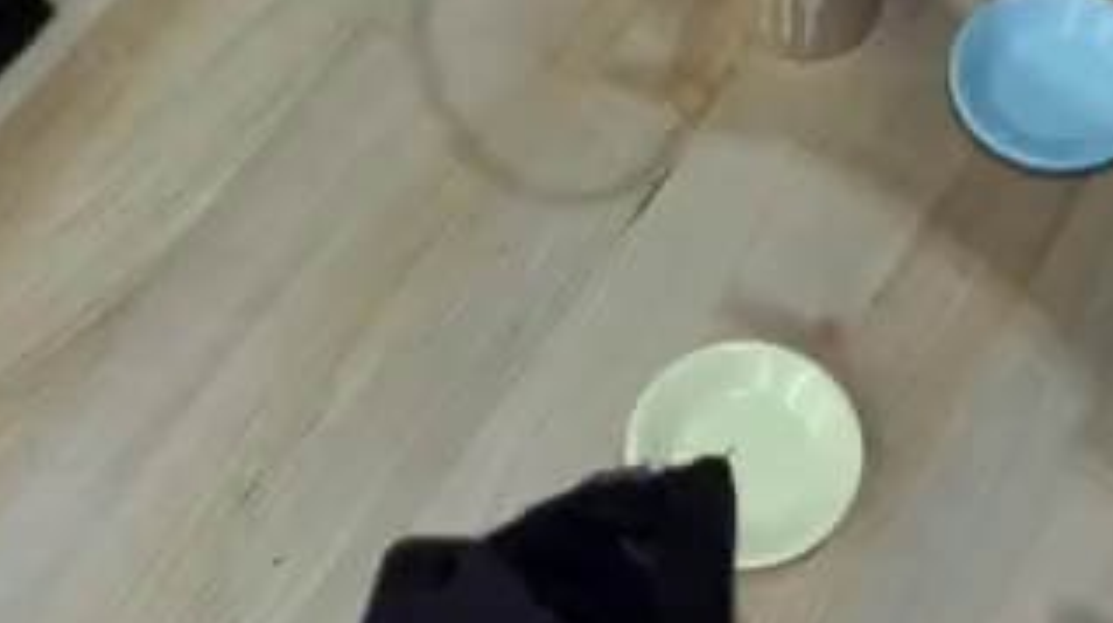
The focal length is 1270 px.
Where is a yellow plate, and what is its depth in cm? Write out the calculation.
Pixel: (743, 400)
Edges: (672, 366), (838, 522)
Size in pixels = sqrt((838 - 672)^2 + (522 - 366)^2) = 228 px
Actual size: about 7.8 cm
Distance from the camera = focal length * actual size / size in pixels = 1270 * 7.8 / 228 = 43.4 cm
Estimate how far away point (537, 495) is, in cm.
43.2
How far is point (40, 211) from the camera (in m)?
0.470
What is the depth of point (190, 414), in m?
0.444
